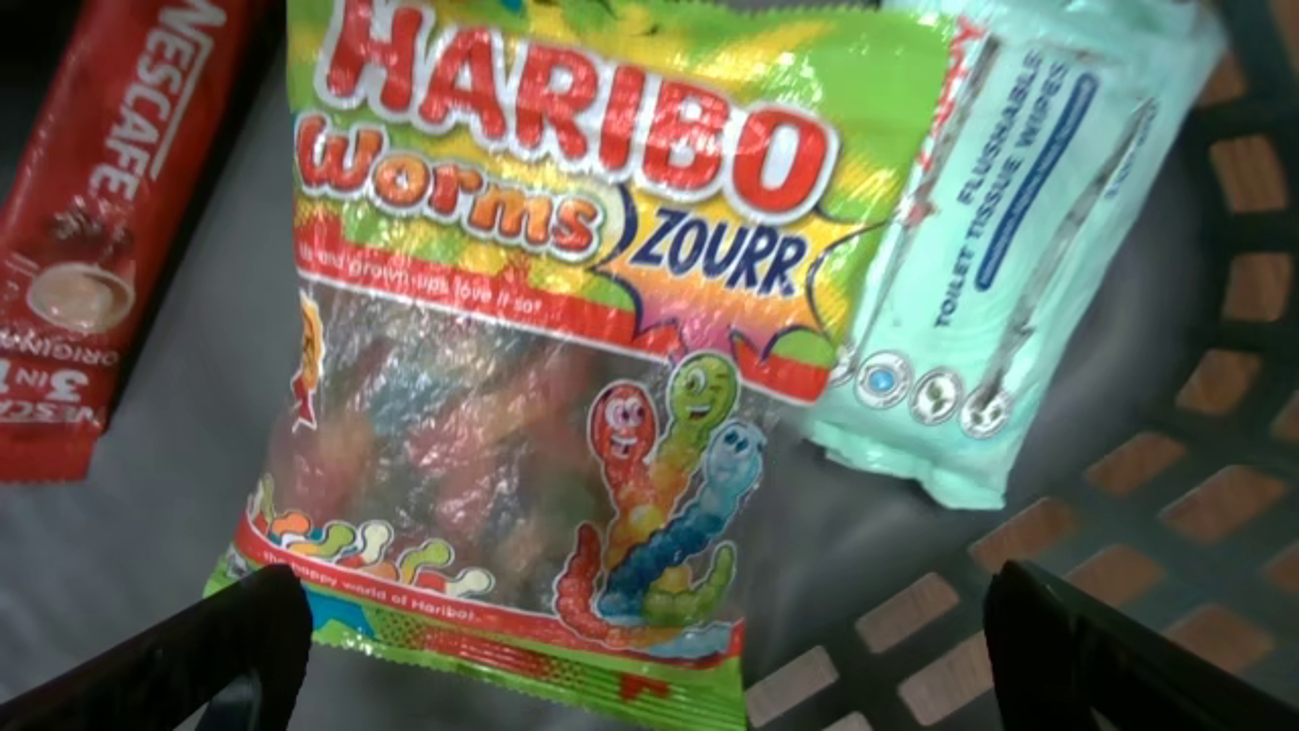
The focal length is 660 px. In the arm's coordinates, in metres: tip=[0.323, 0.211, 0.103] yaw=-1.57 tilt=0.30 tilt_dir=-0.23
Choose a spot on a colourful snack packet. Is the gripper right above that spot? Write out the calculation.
Colourful snack packet: pixel (601, 173)
Going straight down, the gripper lands at: (631, 478)
Gap right in the picture ≈ -0.007 m
Gap up in the picture ≈ 0.066 m
Picture right, in the arm's axes = (cos(yaw), sin(yaw)) = (cos(-1.57), sin(-1.57)) = (0.001, -1.000)
Picture up, in the arm's axes = (-sin(yaw), cos(yaw)) = (1.000, 0.001)
Move = gap right · picture right + gap up · picture up = -0.007 · (0.001, -1.000) + 0.066 · (1.000, 0.001) = (0.066, 0.007) m
Goal = tip + move = (0.323, 0.211) + (0.066, 0.007) = (0.389, 0.218) m
Distance to move = √(0.066² + 0.007²) = 0.066 m
Lined up (within 0.02 m)? 0.066 ≥ 0.02, so no
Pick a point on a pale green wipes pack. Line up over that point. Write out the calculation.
Pale green wipes pack: pixel (1076, 80)
Going straight down, the gripper lands at: (631, 478)
Gap right in the picture ≈ 0.095 m
Gap up in the picture ≈ 0.087 m
Picture right, in the arm's axes = (cos(yaw), sin(yaw)) = (cos(-1.57), sin(-1.57)) = (0.001, -1.000)
Picture up, in the arm's axes = (-sin(yaw), cos(yaw)) = (1.000, 0.001)
Move = gap right · picture right + gap up · picture up = 0.095 · (0.001, -1.000) + 0.087 · (1.000, 0.001) = (0.087, -0.095) m
Goal = tip + move = (0.323, 0.211) + (0.087, -0.095) = (0.410, 0.116) m
Distance to move = √(0.087² + (-0.095)²) = 0.129 m
Lined up before the move (within 0.02 m)? 0.129 ≥ 0.02, so no
